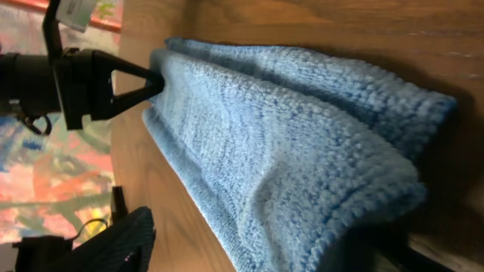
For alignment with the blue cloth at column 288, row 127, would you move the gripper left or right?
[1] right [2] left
1

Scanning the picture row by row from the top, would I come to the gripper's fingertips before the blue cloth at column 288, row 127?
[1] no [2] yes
1

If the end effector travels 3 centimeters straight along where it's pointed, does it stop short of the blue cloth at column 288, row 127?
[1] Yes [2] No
2

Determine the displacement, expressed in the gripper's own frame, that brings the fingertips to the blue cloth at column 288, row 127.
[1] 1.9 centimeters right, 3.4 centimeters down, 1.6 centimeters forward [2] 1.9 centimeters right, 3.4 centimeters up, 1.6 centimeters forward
2

